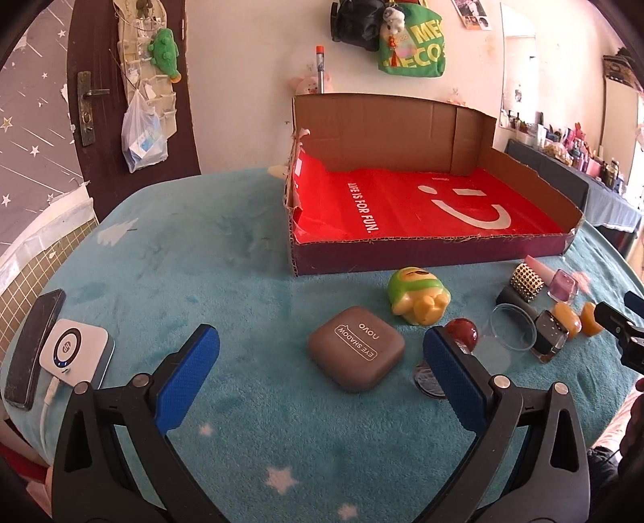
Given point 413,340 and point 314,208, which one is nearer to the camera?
point 413,340

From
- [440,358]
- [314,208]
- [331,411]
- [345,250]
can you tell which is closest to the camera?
[440,358]

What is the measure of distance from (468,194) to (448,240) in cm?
23.9

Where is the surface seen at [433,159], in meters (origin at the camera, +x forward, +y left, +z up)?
(0.396, -0.208, 0.178)

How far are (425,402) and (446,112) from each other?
43.6 cm

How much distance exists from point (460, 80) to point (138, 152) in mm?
1509

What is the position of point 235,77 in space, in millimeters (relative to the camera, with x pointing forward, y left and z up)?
(963, 426, 910)

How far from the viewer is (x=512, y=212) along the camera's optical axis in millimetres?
298

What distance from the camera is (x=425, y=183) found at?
374 millimetres

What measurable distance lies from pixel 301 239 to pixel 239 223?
0.132 m

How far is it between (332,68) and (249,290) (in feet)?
3.918

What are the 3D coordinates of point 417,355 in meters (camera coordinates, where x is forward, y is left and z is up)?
(0.144, -0.064, -0.064)

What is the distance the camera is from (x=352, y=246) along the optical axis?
0.181 m

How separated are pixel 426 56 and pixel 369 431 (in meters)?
1.251

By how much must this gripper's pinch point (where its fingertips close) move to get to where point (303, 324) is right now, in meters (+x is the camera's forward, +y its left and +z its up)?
(0.038, 0.011, -0.012)

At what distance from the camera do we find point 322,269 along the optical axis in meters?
0.203

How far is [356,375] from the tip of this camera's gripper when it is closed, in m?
0.036

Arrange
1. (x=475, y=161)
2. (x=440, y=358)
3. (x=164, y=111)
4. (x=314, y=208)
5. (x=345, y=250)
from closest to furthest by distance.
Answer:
(x=440, y=358) → (x=345, y=250) → (x=314, y=208) → (x=475, y=161) → (x=164, y=111)

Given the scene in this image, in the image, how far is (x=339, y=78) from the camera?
97.1 cm

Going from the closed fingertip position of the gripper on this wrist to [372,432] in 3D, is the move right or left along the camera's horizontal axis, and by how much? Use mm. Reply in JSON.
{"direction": "right", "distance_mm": 29}

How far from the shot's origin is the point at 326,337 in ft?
0.457

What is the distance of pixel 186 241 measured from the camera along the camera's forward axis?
0.257 m

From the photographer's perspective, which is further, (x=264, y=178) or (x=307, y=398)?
(x=264, y=178)

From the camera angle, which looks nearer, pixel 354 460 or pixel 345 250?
pixel 354 460

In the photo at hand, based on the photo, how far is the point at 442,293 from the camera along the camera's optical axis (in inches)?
5.92

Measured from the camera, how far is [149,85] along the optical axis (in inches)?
24.64

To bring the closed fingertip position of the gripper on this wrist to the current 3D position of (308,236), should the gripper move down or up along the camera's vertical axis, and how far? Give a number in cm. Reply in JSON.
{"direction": "up", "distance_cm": 5.0}
